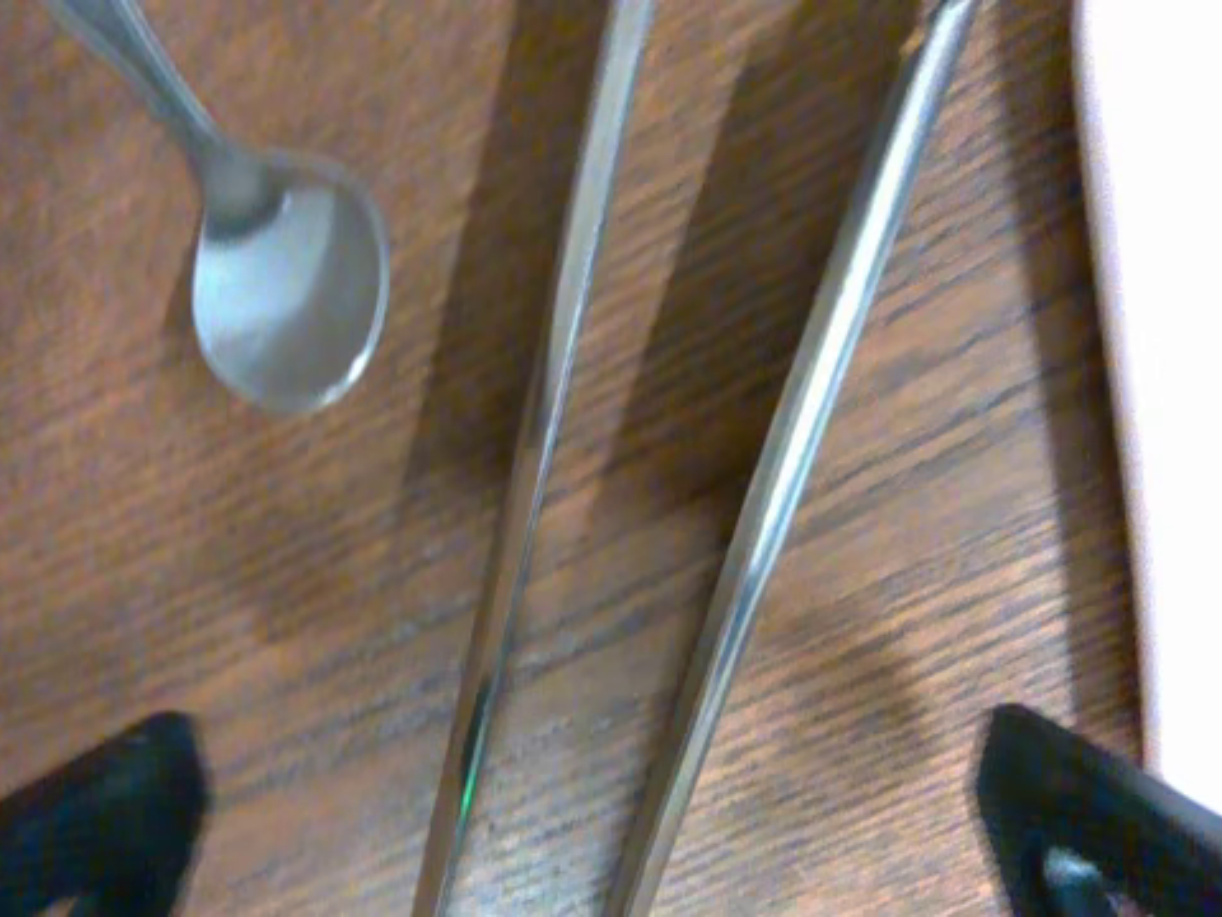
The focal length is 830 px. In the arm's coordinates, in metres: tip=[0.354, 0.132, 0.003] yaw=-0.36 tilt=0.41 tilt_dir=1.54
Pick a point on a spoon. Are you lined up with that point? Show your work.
Spoon: at (291, 268)
Going straight down, the gripper lands at: (605, 706)
Gap right in the picture ≈ -0.042 m
Gap up in the picture ≈ 0.058 m
Picture right, in the arm's axes = (cos(yaw), sin(yaw)) = (cos(-0.36), sin(-0.36)) = (0.936, -0.352)
Picture up, in the arm's axes = (-sin(yaw), cos(yaw)) = (0.352, 0.936)
Move = gap right * picture right + gap up * picture up = -0.042 * (0.936, -0.352) + 0.058 * (0.352, 0.936) = (-0.019, 0.069) m
New position = tip + move = (0.354, 0.132) + (-0.019, 0.069) = (0.335, 0.201) m
Distance to move = sqrt((-0.019)^2 + 0.069^2) = 0.072 m
Lined up (within 0.02 m)? 0.072 >= 0.02, so no
